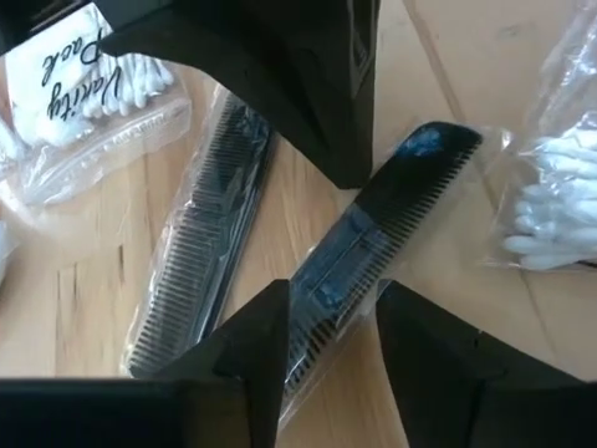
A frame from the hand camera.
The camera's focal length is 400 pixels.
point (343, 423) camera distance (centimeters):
11
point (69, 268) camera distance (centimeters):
18
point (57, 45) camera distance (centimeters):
20
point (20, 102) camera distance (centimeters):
20
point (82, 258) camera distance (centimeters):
18
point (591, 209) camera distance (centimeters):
9
